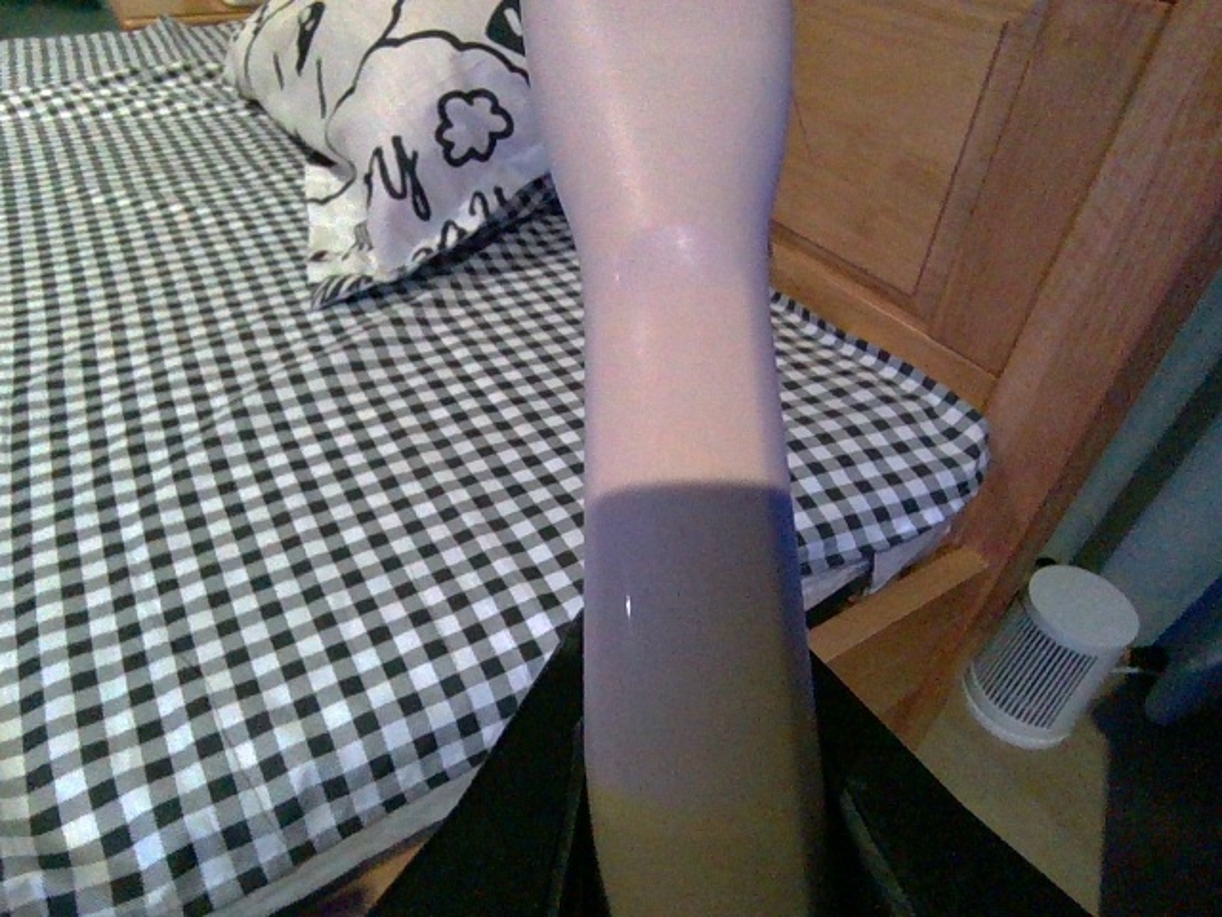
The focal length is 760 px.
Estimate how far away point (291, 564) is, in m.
0.41
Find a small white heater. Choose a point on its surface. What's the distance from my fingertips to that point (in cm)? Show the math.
Where the fingertips would meet: at (669, 636), depth ≈ 10.0 cm
Small white heater: at (1047, 650), depth ≈ 92.0 cm
Forward = object depth - fingertip depth = 92.0 - 10.0 = 82.0 cm
Right of the fingertips ≈ 52.6 cm
Down from the fingertips ≈ 20.3 cm
Straight-line distance = √(forward² + right² + down²) = √(82.0² + 52.6² + 20.3²) = 99.5 cm
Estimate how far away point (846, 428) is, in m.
0.53
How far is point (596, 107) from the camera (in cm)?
9.8
